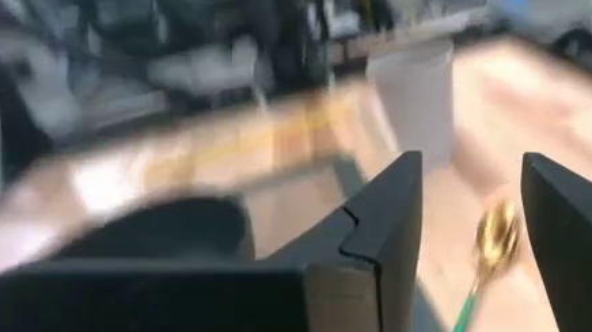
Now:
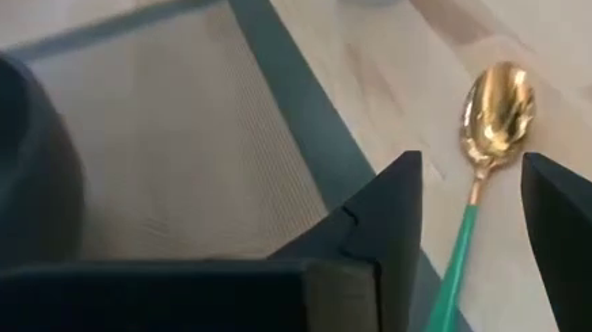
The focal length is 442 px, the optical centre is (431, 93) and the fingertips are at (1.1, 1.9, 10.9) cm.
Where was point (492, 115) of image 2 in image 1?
[492, 234]
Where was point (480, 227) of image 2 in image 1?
[478, 310]
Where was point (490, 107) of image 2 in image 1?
[491, 229]
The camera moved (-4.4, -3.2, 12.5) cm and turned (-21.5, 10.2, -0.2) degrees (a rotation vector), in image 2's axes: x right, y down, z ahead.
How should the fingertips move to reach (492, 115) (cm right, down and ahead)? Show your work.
Match in image 1: (492, 234)
Lens distortion: small
With the camera's turn undone = (492, 234) rotated by (21.5, -10.2, 0.2) degrees = (411, 63)
Shift in x = 411 - 492 = -81 px
Pixels from centre = 411 - 431 = -20 px
Depth = (focal length * move right - pixels from centre * move ahead) / shift = (442 * (-4.4) - (-20) * 12.5) / (-81) = (-1944.8 - (-250)) / (-81) = -1694.8 / (-81) = 20.9 cm
Right of the camera = (x - centre x) * depth / focal length = (492 - 431) * 20.9 / 442 = 2.9 cm
Down from the camera = (y - centre y) * depth / focal length = (115 - 93) * 20.9 / 442 = 1.0 cm
From the fingertips = (right, down, depth) - fingertips = (2.9, 1.0, 20.9) - (1.1, 1.9, 10.9) = (1.8, -0.9, 10.0) cm
Would the fingertips close on that exact spot? no
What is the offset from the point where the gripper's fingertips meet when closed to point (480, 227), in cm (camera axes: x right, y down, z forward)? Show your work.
Match in image 1: (478, 310)
Lens distortion: small
With the camera's turn undone = (478, 310) rotated by (21.5, -10.2, 0.2) degrees = (397, 128)
Shift in y = 128 - 227 = -99 px
Pixels from centre = 128 - 93 = 35 px
Depth = (focal length * move down - pixels from centre * move ahead) / shift = (442 * (-3.2) - 35 * 12.5) / (-99) = (-1414.4 - 437.5) / (-99) = -1851.9 / (-99) = 18.7 cm
Right of the camera = (x - centre x) * depth / focal length = (480 - 431) * 18.7 / 442 = 2.1 cm
Down from the camera = (y - centre y) * depth / focal length = (227 - 93) * 18.7 / 442 = 5.7 cm
From the fingertips = (right, down, depth) - fingertips = (2.1, 5.7, 18.7) - (1.1, 1.9, 10.9) = (1.0, 3.8, 7.8) cm
Would the fingertips close on that exact spot? no
